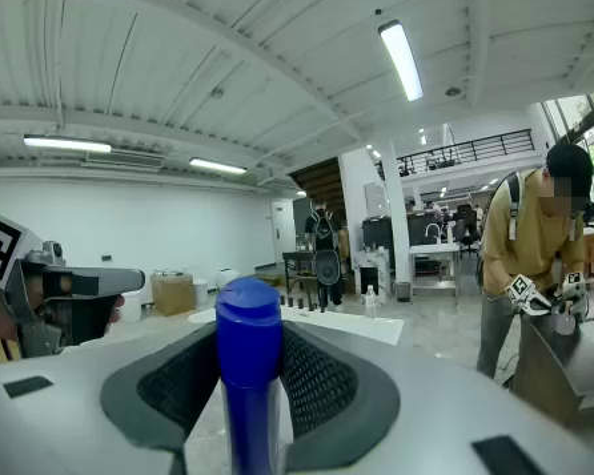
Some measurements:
[INFO] d(the spot at (374,177), the spot at (97,206)) (m): 6.7
[INFO] distance the spot at (418,282) to the spot at (366,325) (m): 2.3
[INFO] the spot at (366,325) range from camera (m): 1.3
[INFO] the spot at (358,221) to the spot at (296,67) straight line (m): 3.1
[INFO] relative depth the spot at (358,221) wrt the spot at (418,282) (m): 1.1
[INFO] farther item, the spot at (220,140) vs the spot at (374,177): spot at (374,177)
